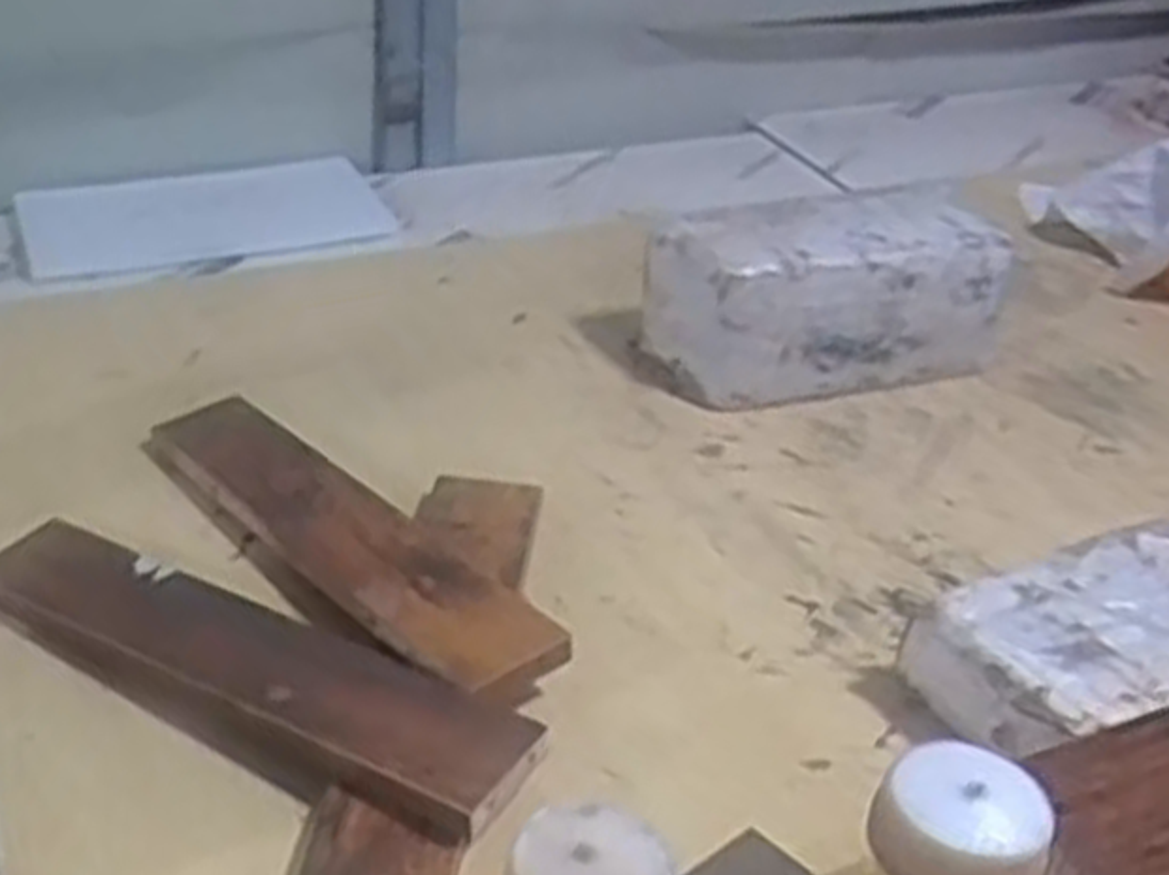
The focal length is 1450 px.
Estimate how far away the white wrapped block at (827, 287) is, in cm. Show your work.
Opposite edges: (641, 318), (1013, 273)
Physical size: about 24.6 cm
Size in the image = sqrt((1013 - 641)^2 + (318 - 273)^2) = 375 px
Depth = focal length * physical size / size in the image = 1450 * 24.6 / 375 = 95.1 cm
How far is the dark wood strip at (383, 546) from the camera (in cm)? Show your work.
Opposite edges: (165, 422), (539, 677)
Physical size: about 23.8 cm
Size in the image = sqrt((539 - 165)^2 + (677 - 422)^2) = 453 px
Depth = focal length * physical size / size in the image = 1450 * 23.8 / 453 = 76.2 cm
